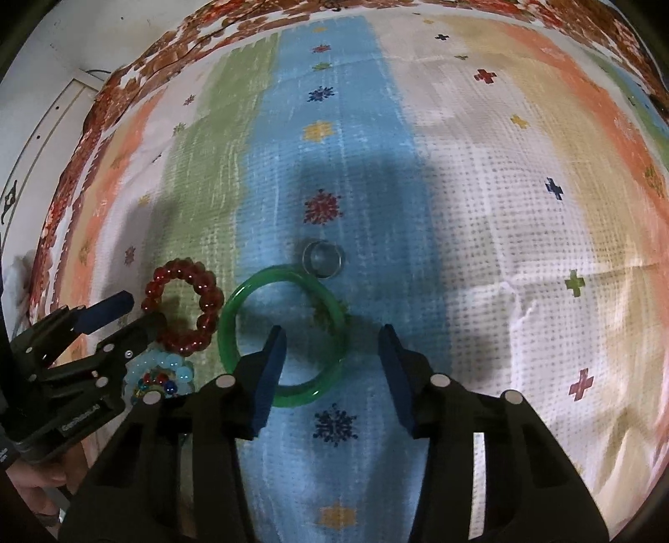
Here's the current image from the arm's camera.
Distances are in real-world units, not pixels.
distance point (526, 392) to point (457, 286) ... 69 millimeters
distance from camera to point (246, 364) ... 87 millimeters
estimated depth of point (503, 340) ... 100 millimeters
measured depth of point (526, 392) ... 90 millimeters
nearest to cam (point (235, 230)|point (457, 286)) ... Point (457, 286)
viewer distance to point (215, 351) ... 138 millimeters
